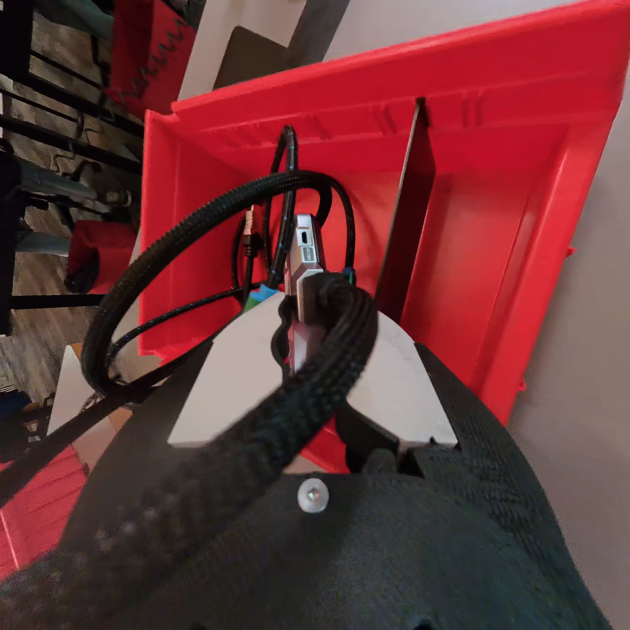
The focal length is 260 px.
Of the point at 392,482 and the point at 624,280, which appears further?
the point at 624,280

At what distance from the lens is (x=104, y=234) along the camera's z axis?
5.223ft

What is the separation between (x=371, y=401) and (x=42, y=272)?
12.932 ft

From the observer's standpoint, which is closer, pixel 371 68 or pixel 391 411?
pixel 391 411

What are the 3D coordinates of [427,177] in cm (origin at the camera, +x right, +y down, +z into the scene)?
(7.7, -9.4, 17.9)

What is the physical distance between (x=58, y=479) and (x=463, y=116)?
28.20 inches

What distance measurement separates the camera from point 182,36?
114.4cm

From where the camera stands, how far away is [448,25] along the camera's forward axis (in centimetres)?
19.0

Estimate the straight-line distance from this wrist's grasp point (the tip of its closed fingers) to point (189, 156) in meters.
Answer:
0.204

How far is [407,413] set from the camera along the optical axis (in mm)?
70

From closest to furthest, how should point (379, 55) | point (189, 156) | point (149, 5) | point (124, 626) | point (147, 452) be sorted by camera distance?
1. point (124, 626)
2. point (147, 452)
3. point (379, 55)
4. point (189, 156)
5. point (149, 5)

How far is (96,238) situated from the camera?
5.052 feet

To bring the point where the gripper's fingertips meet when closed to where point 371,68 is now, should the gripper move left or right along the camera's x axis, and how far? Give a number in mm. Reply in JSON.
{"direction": "right", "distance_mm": 27}

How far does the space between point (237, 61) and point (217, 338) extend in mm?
353

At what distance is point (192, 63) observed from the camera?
0.330m

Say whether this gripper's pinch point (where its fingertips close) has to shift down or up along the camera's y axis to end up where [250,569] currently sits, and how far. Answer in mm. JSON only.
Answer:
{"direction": "down", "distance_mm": 49}

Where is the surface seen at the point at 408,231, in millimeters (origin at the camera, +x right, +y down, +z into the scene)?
(60, -54, 171)

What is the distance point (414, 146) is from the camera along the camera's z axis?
13.9 centimetres

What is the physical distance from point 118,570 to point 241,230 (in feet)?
0.952

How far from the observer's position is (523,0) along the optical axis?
16.8 cm

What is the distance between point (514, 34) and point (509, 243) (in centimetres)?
11.8

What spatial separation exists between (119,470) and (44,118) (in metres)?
3.703

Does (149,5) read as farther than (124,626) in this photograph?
Yes

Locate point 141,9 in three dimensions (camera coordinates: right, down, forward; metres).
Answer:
(-0.746, -1.315, 1.137)

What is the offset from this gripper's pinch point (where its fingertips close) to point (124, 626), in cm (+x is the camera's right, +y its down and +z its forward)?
(-2.6, 5.2, -10.8)

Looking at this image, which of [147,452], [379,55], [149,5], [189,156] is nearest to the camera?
[147,452]

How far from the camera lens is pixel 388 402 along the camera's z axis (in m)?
0.073
